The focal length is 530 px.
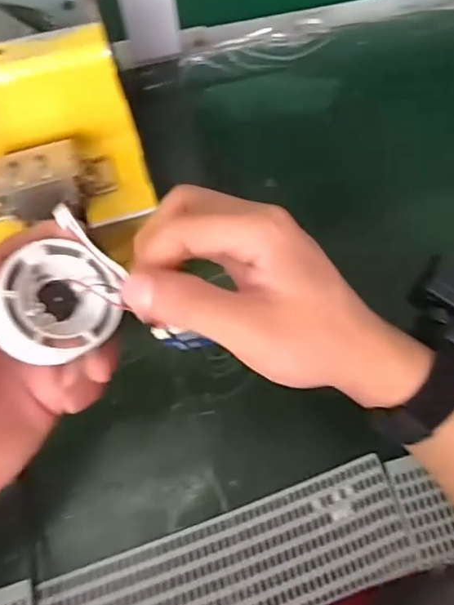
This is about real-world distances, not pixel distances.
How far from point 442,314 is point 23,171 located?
0.228 metres

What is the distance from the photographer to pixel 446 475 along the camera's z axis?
27.9 cm

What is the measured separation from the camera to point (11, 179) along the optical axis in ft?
0.944

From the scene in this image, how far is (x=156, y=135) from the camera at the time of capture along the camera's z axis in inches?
21.53

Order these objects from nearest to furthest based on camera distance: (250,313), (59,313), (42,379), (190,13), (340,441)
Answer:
(250,313) < (59,313) < (42,379) < (340,441) < (190,13)

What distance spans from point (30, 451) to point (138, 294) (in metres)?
0.117

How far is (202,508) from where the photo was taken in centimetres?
32.0

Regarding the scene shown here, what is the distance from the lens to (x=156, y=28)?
1.338ft

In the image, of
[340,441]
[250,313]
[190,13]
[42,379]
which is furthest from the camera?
[190,13]

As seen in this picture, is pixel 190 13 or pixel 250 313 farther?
pixel 190 13

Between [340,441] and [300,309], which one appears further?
[340,441]

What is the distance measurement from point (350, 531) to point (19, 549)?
178mm

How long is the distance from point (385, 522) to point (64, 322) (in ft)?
0.680

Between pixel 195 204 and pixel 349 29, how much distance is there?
0.286 metres

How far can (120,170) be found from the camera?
31.4cm

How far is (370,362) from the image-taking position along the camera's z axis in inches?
9.15

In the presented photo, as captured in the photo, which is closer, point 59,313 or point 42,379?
point 59,313

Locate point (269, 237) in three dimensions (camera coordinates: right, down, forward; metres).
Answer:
(0.019, -0.029, 0.225)

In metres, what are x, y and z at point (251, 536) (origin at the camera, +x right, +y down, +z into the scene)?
(0.016, 0.128, 0.307)

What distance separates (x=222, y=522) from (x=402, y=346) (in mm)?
149

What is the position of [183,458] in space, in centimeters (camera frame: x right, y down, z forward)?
(-2.4, 9.2, 33.2)

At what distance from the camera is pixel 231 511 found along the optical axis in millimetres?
312

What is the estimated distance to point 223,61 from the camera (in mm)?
433
